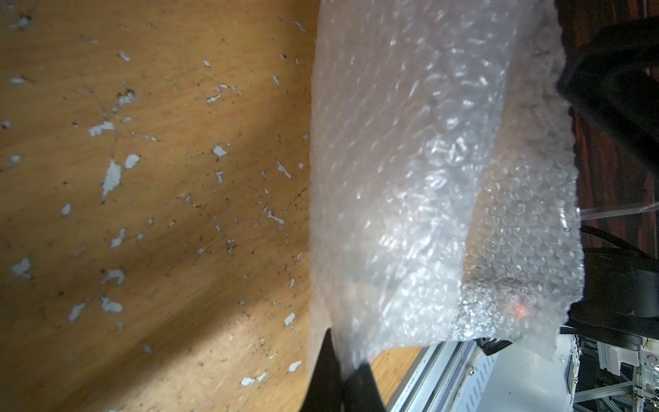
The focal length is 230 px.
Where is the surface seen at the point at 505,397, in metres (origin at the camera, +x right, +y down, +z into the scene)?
(0.256, 0.267, 0.342)

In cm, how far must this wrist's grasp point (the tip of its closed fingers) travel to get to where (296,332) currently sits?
6.7

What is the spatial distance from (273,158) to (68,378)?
0.416 ft

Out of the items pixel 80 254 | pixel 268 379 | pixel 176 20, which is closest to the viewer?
pixel 80 254

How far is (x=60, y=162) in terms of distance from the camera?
9.2 cm

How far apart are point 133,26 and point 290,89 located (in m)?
0.08

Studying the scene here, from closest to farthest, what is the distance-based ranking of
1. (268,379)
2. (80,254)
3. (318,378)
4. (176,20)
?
(318,378) < (80,254) < (176,20) < (268,379)

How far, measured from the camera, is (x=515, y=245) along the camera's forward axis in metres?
0.16

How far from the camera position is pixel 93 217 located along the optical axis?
3.82 inches

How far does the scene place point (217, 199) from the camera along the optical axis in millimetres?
126

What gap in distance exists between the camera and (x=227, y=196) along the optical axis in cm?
12.9

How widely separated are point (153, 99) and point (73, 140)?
0.03m

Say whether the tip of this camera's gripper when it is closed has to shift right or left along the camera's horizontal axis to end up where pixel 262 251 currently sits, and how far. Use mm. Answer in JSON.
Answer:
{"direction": "left", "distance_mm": 43}

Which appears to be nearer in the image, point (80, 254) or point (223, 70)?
point (80, 254)

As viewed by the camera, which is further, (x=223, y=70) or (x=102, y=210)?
(x=223, y=70)

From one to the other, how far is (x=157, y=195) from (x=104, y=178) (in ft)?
0.06

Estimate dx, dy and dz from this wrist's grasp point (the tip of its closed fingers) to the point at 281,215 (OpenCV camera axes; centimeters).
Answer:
(-3.3, -4.5, 5.3)

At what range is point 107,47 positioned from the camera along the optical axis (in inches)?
3.98

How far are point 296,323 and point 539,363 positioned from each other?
555 mm

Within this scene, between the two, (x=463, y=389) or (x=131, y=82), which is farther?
(x=463, y=389)

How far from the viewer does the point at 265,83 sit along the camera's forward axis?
144mm

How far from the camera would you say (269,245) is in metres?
0.14

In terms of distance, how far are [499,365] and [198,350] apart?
1.343 feet

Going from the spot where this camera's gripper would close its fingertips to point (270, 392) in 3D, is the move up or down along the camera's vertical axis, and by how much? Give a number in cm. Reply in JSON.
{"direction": "down", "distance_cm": 5.5}

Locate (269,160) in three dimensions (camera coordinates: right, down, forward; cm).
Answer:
(-4.0, -2.7, 14.4)

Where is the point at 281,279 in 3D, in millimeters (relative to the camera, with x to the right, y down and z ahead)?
(-33, 44, 147)

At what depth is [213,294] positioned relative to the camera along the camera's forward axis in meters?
0.12
